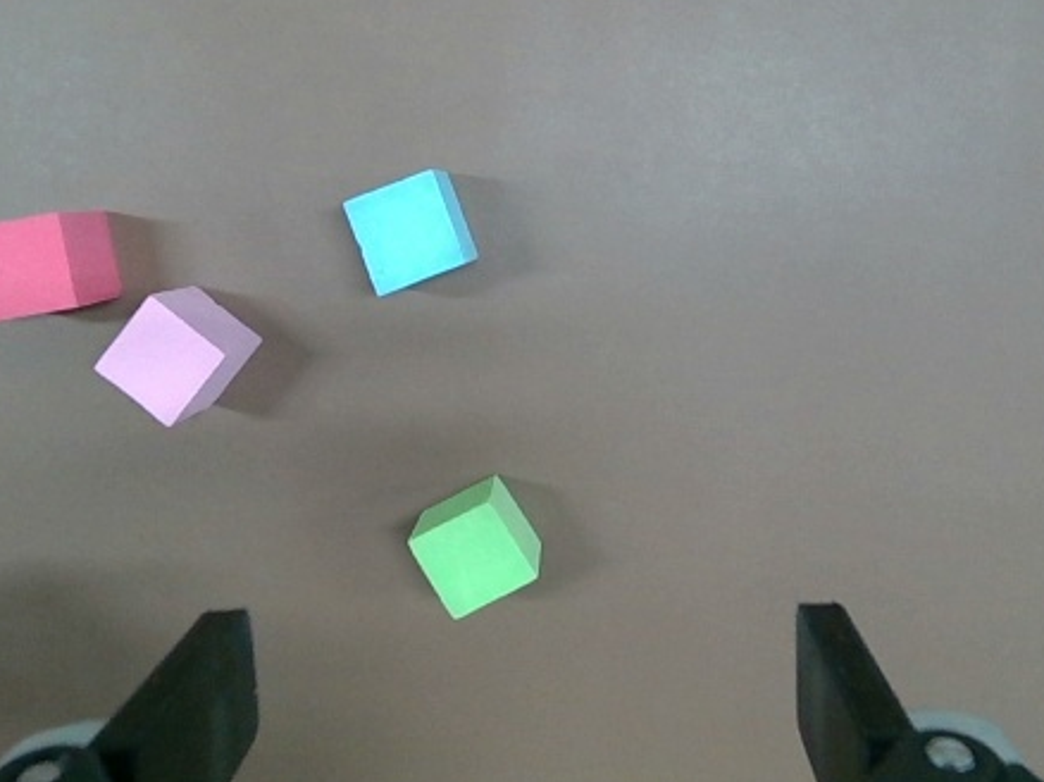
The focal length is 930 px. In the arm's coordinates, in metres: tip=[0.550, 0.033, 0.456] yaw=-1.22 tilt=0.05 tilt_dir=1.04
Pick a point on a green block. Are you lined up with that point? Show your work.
Green block: pixel (475, 542)
Spot straight below the gripper: (587, 316)
Gap right in the picture ≈ -0.070 m
Gap up in the picture ≈ -0.133 m
Picture right, in the arm's axes = (cos(yaw), sin(yaw)) = (cos(-1.22), sin(-1.22)) = (0.344, -0.939)
Picture up, in the arm's axes = (-sin(yaw), cos(yaw)) = (0.939, 0.344)
Move = gap right × picture right + gap up × picture up = -0.070 × (0.344, -0.939) + (-0.133) × (0.939, 0.344) = (-0.149, 0.020) m
New position = tip + move = (0.550, 0.033) + (-0.149, 0.020) = (0.401, 0.053) m
Distance to move = √((-0.149)² + 0.020²) = 0.150 m
Lined up (within 0.02 m)? 0.150 ≥ 0.02, so no
